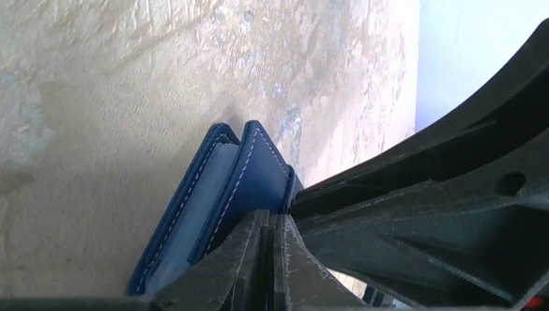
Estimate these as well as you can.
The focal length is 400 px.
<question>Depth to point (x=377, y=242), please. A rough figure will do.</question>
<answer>14 cm</answer>
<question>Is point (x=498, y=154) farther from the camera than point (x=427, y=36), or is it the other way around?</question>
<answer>Point (x=427, y=36)</answer>
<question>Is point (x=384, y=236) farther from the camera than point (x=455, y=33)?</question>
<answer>Nope</answer>
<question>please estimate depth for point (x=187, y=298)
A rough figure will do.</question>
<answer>7 cm</answer>
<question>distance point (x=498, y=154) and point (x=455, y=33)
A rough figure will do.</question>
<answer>43 cm</answer>
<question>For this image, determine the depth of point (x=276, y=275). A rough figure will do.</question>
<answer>9 cm</answer>
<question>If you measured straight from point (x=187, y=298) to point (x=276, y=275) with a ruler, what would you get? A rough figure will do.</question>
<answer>2 cm</answer>
